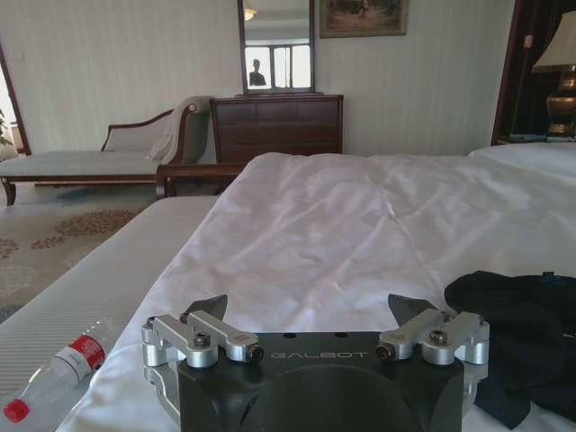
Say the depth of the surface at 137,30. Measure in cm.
The depth is 332 cm.
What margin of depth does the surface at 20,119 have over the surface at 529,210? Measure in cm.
Close to 273 cm.
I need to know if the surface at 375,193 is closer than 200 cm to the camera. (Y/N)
Y
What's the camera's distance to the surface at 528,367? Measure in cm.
It's roughly 37 cm from the lens.
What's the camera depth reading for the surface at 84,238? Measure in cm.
Estimated at 245 cm.
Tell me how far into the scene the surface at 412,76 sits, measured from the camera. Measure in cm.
341 cm or so.
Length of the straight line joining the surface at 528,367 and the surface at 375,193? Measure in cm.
Looks like 73 cm.
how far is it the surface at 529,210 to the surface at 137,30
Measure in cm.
About 364 cm, straight-line.
